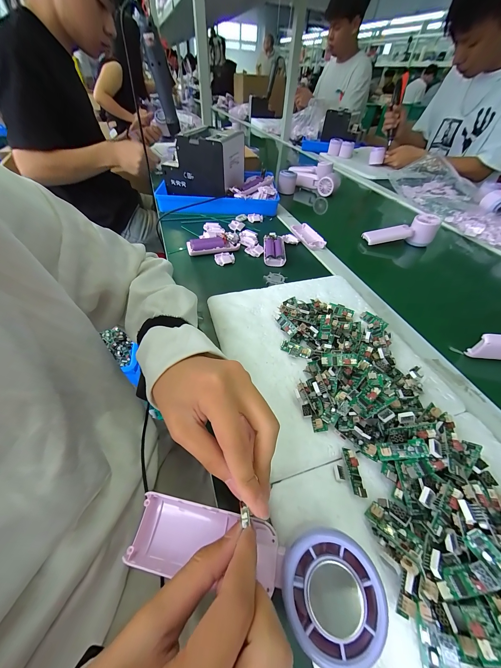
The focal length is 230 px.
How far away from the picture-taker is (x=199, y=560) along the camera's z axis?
0.141 metres

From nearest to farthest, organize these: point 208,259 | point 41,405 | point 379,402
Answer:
point 41,405 < point 379,402 < point 208,259

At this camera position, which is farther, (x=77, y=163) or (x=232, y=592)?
(x=77, y=163)

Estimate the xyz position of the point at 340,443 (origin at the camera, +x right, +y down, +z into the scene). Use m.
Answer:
(0.090, 0.109, 0.234)

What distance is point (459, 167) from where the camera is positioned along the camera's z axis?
2.834 ft

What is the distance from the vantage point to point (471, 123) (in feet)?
2.787

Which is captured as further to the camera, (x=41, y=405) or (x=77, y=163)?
(x=77, y=163)

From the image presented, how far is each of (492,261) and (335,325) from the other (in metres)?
0.613

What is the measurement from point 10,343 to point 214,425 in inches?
6.60

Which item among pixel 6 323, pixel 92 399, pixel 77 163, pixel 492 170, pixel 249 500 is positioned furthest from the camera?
pixel 492 170

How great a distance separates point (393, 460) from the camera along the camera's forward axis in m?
0.210

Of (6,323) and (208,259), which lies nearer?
(6,323)

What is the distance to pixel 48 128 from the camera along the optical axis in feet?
2.010

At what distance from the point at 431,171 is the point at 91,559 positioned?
3.737ft

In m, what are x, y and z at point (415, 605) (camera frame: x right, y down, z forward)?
(0.110, 0.181, 0.156)

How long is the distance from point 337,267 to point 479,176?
0.859 meters

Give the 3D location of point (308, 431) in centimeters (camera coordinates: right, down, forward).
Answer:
(5.9, 10.1, 24.2)

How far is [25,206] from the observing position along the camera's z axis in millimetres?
186

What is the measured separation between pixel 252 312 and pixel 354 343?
14.8cm

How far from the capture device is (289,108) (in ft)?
4.323

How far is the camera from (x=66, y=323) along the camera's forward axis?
215mm

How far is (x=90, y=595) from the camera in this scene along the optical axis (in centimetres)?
21.8

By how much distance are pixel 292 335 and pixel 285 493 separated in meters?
0.179
